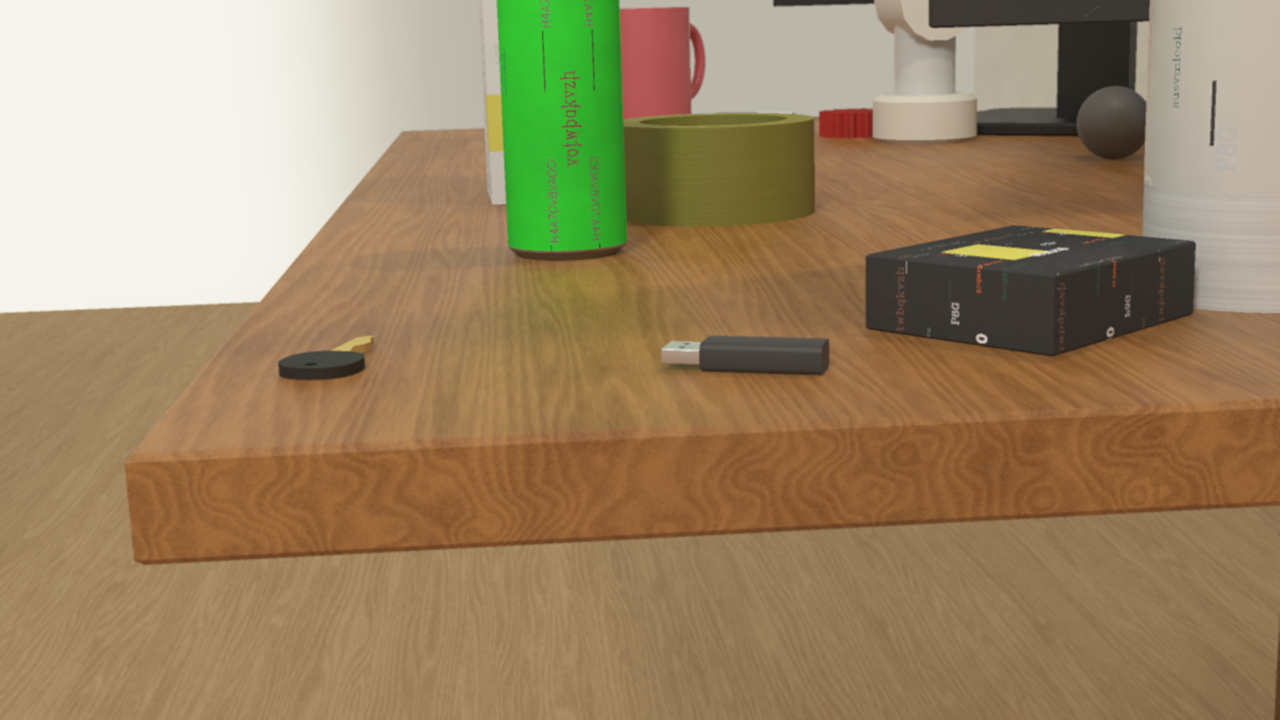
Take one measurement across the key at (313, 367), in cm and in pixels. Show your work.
Actual size ≈ 2.7 cm
Edge pixels: (280, 376), (363, 354)
Size in the image = √((363 − 280)² + (376 − 354)²) = 86 px
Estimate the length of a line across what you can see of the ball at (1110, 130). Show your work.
Actual size ≈ 4.5 cm
Edge pixels: (1110, 158), (1112, 86)
Size in the image = √((1112 − 1110)² + (158 − 86)²) = 72 px
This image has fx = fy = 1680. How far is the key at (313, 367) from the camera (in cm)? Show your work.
Distance from the camera = focal length × actual size / size in the image = 1680 × 2.7 / 86 = 52.7 cm
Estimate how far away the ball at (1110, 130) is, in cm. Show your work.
Distance from the camera = focal length × actual size / size in the image = 1680 × 4.5 / 72 = 105.0 cm
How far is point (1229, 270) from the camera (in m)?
0.566
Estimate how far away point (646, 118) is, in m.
0.888
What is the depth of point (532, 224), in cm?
72.2
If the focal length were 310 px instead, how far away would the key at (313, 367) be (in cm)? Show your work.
Distance from the camera = focal length × actual size / size in the image = 310 × 2.7 / 86 = 9.7 cm
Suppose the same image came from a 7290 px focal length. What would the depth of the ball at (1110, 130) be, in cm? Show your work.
Distance from the camera = focal length × actual size / size in the image = 7290 × 4.5 / 72 = 455.6 cm
